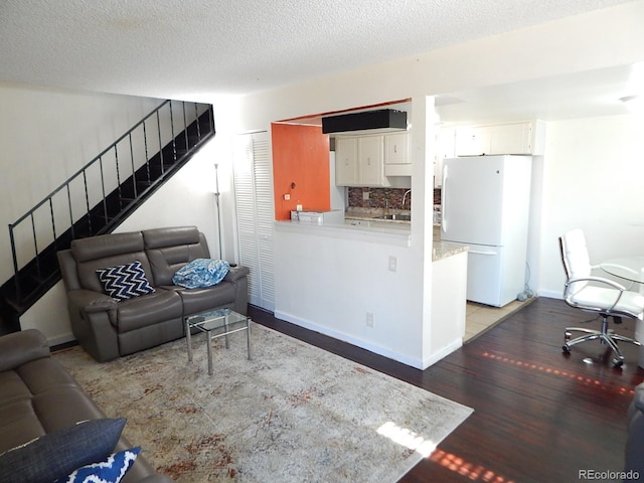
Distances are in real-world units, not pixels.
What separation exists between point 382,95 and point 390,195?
9.63 ft

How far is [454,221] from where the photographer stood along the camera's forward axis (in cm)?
505

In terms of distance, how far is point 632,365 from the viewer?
134 inches

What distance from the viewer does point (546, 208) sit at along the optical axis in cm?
521

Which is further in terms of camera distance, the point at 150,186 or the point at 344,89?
the point at 150,186

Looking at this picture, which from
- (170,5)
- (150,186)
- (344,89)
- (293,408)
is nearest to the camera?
(170,5)

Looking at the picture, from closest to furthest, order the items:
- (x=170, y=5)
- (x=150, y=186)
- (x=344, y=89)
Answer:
(x=170, y=5), (x=344, y=89), (x=150, y=186)

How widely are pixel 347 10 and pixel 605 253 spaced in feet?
14.3

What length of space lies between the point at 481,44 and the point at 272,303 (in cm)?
330

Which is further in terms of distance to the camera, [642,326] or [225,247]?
[225,247]

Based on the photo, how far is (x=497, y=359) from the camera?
3564mm

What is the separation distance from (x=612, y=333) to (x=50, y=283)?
17.3ft

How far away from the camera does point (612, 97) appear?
3.42 meters

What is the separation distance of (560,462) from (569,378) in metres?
1.10

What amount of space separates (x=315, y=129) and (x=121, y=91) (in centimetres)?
204

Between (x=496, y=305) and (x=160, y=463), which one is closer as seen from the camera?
(x=160, y=463)

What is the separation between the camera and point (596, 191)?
4.82 m

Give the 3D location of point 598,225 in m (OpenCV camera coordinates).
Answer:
(3.20, -0.18, 4.86)

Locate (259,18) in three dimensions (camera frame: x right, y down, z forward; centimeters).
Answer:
(-33, -119, 223)

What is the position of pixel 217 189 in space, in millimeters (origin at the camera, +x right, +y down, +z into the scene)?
(-1297, -645, 5223)

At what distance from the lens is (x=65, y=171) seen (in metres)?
4.85

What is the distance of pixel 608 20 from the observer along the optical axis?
88.3 inches

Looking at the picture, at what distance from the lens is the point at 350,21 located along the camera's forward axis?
2.30 m
